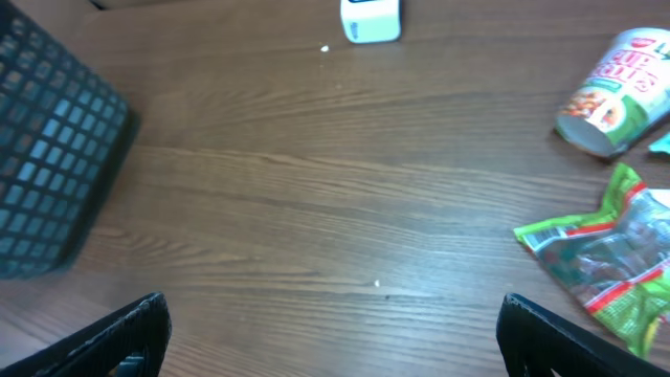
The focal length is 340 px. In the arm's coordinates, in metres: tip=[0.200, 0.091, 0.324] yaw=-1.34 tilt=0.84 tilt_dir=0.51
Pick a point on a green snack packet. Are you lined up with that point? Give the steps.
Green snack packet: pixel (601, 249)
Going straight down, the gripper lands at: (416, 316)
Error right in the picture ~ 0.184 m
Error up in the picture ~ 0.062 m
Picture right, in the arm's axes = (cos(yaw), sin(yaw)) = (cos(-1.34), sin(-1.34)) = (0.229, -0.973)
Picture up, in the arm's axes = (-sin(yaw), cos(yaw)) = (0.973, 0.229)
Move = error right * picture right + error up * picture up = 0.184 * (0.229, -0.973) + 0.062 * (0.973, 0.229) = (0.102, -0.165) m
Target = tip + move = (0.200, 0.091) + (0.102, -0.165) = (0.302, -0.074) m
Distance to move = sqrt(0.102**2 + (-0.165)**2) = 0.194 m
Lined up (within 0.02 m)? 0.194 >= 0.02, so no
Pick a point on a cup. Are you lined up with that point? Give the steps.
Cup: pixel (618, 105)
Going straight down, the gripper lands at: (416, 316)
Error right in the picture ~ 0.218 m
Error up in the picture ~ 0.197 m
Picture right, in the arm's axes = (cos(yaw), sin(yaw)) = (cos(-1.34), sin(-1.34)) = (0.229, -0.973)
Picture up, in the arm's axes = (-sin(yaw), cos(yaw)) = (0.973, 0.229)
Move = error right * picture right + error up * picture up = 0.218 * (0.229, -0.973) + 0.197 * (0.973, 0.229) = (0.242, -0.167) m
Target = tip + move = (0.200, 0.091) + (0.242, -0.167) = (0.442, -0.076) m
Distance to move = sqrt(0.242**2 + (-0.167)**2) = 0.294 m
Lined up (within 0.02 m)? 0.294 >= 0.02, so no
